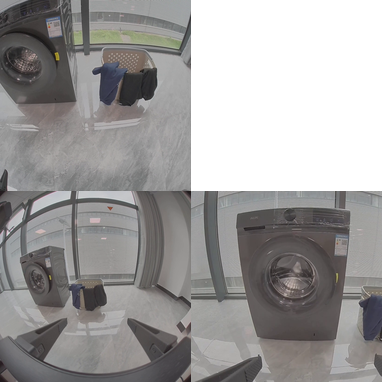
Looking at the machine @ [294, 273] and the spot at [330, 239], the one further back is the machine @ [294, 273].
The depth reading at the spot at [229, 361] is 69.7 cm.
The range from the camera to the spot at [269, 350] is 77.5 cm.
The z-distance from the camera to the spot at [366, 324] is 64.8 cm.
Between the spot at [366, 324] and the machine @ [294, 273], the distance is 56.7 cm.
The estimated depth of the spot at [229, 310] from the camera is 134.1 cm.
